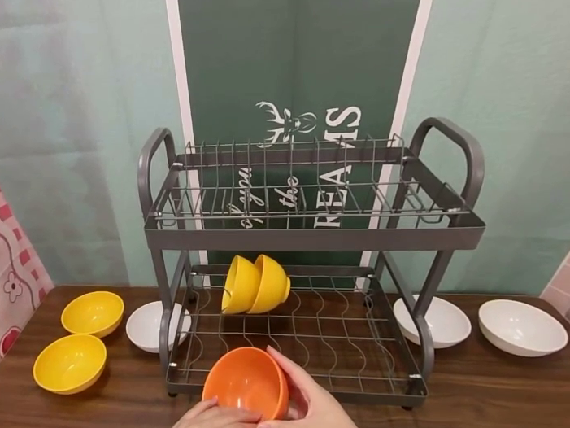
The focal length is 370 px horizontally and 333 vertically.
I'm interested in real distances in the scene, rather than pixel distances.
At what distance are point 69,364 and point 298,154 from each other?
51.0 cm

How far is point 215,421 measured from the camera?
1.250 feet

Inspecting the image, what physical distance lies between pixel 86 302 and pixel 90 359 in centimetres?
14.1

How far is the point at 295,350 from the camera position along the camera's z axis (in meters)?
0.65

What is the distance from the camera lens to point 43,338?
635mm

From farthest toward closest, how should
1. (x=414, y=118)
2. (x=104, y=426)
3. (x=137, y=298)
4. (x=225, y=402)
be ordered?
1. (x=137, y=298)
2. (x=414, y=118)
3. (x=104, y=426)
4. (x=225, y=402)

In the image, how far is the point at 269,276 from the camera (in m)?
0.60

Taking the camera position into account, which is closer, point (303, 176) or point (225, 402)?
point (225, 402)

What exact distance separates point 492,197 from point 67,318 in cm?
76.2

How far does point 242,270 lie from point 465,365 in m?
0.40

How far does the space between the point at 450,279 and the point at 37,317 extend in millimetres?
833

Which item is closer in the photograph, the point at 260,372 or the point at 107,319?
the point at 260,372

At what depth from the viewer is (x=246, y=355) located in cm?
45.6

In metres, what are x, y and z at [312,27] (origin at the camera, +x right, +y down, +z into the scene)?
(0.032, -0.268, 0.526)

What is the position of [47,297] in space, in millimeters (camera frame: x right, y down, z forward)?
(-505, 197, 713)

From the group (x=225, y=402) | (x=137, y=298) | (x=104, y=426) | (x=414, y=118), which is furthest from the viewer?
(x=137, y=298)

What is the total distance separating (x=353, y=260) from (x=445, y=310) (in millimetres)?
169

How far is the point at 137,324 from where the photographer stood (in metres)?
0.60

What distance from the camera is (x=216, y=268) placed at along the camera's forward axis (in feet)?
2.35

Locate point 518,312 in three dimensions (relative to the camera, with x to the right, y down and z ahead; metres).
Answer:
(0.373, 0.181, 0.696)

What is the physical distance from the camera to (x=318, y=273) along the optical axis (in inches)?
28.48

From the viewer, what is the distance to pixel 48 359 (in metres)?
0.51

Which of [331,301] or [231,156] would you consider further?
[331,301]
